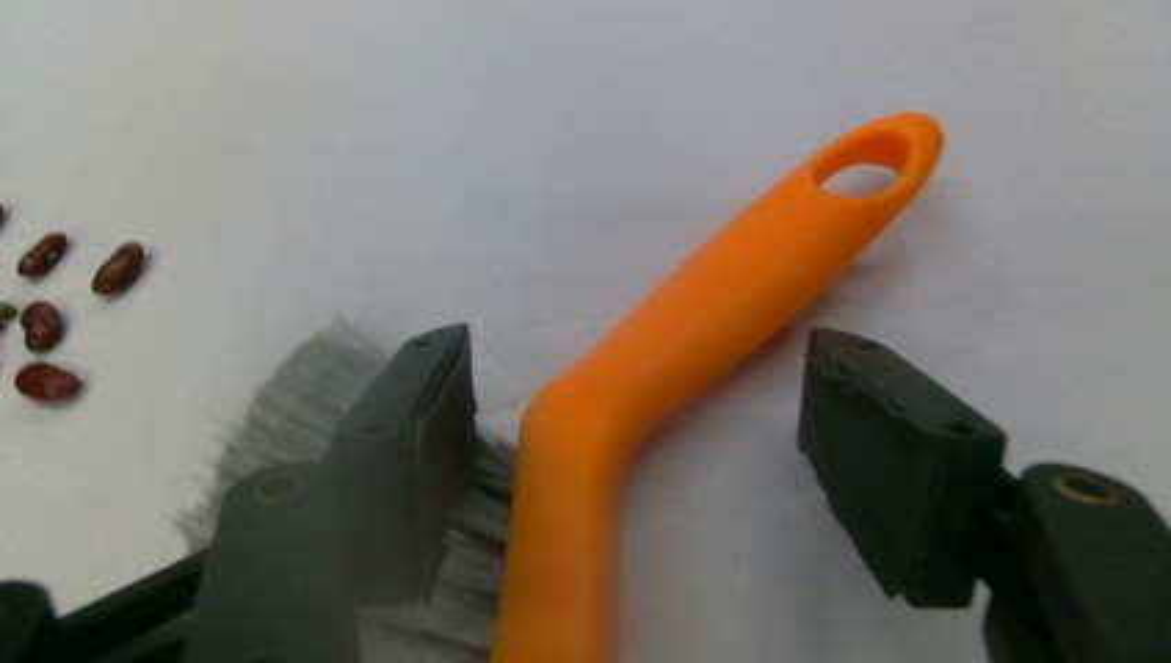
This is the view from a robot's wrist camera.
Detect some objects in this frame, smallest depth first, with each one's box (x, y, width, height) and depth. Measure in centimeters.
1. orange brush: [492, 113, 453, 550]; 10.3 cm
2. red bean: [14, 362, 69, 39]; 13.9 cm
3. red bean: [19, 301, 47, 53]; 14.9 cm
4. red bean: [91, 243, 55, 53]; 15.7 cm
5. red bean: [17, 232, 52, 44]; 16.4 cm

